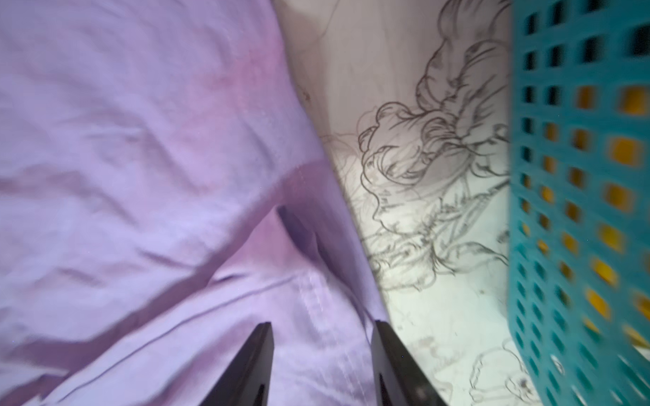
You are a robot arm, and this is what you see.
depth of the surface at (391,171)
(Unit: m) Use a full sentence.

Seen from the camera, the surface at (391,171) lies at a depth of 0.119 m.

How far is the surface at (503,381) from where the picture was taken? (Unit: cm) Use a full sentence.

The estimated depth of the surface at (503,381) from the camera is 16.8 cm.

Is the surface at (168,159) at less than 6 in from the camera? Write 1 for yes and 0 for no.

1

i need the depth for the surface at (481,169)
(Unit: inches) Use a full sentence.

The distance between the lens and the surface at (481,169) is 4.7 in.

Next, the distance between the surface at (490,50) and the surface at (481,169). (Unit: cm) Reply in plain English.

Straight-line distance, the surface at (490,50) to the surface at (481,169): 4.9 cm.

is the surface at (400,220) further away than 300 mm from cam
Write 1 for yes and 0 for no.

0

